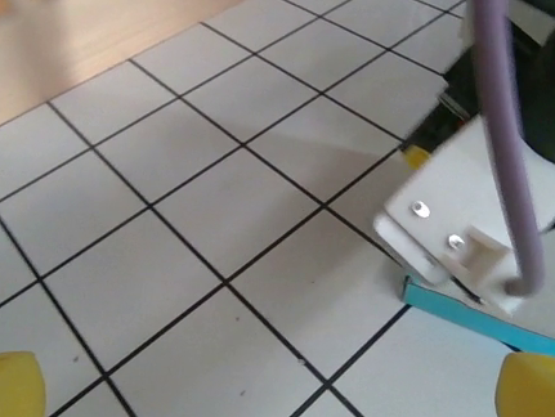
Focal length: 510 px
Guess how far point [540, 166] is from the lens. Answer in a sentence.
From the viewpoint of this photo, point [540, 166] is 220 mm away.

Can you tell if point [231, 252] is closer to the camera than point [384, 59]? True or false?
true

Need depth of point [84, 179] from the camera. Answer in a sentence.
Point [84, 179] lies at roughly 440 mm from the camera.

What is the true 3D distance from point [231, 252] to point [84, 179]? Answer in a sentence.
The actual distance between point [231, 252] and point [84, 179] is close to 158 mm.

